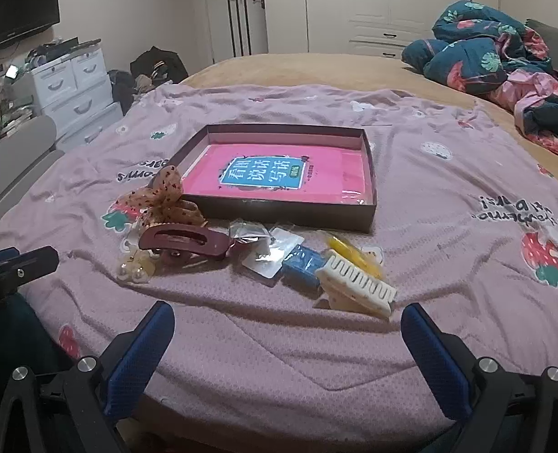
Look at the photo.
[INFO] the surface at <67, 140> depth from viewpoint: 1.121 metres.
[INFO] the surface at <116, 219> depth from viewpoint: 0.365 metres.
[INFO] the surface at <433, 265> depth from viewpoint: 0.266 metres.
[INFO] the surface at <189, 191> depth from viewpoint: 0.408 metres.
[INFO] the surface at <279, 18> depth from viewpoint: 2.155 metres.
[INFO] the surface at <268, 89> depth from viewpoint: 0.764 metres.
